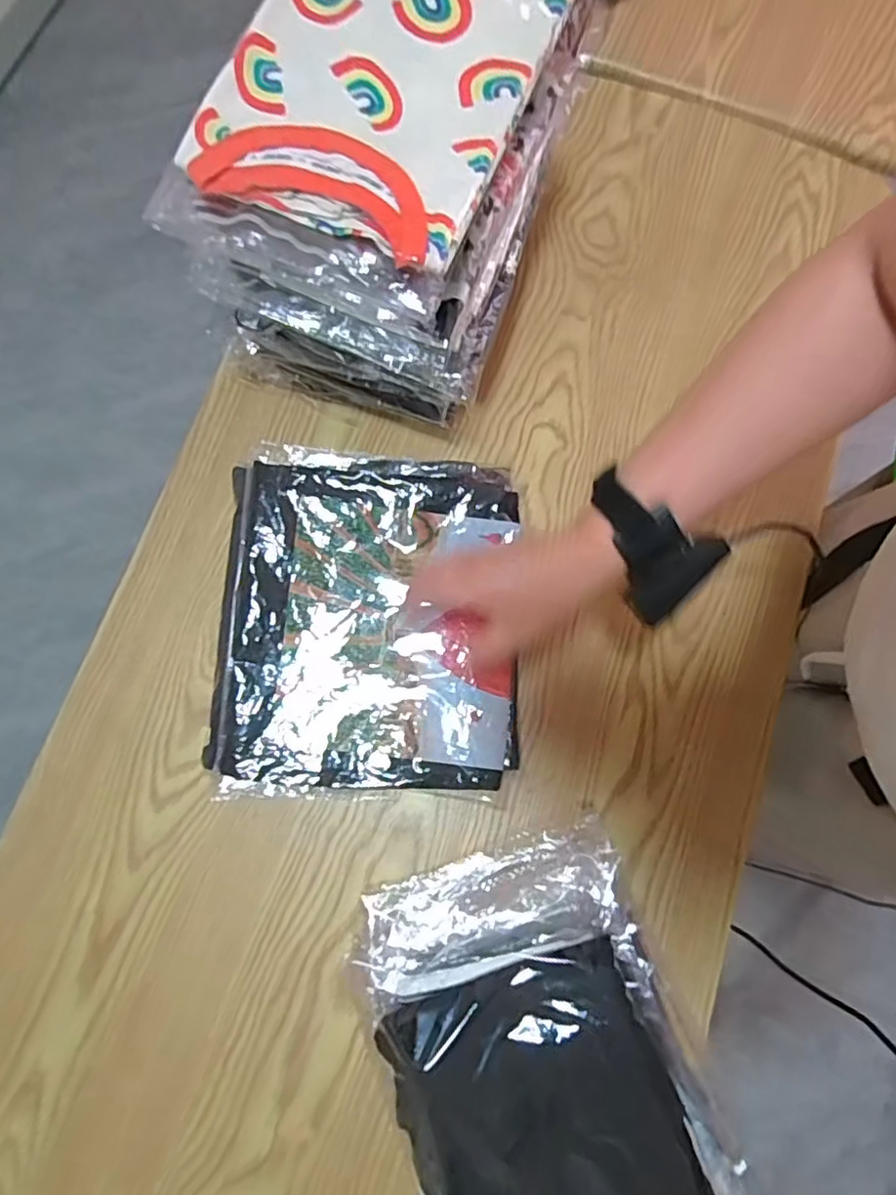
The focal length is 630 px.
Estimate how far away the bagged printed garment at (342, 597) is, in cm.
52.5
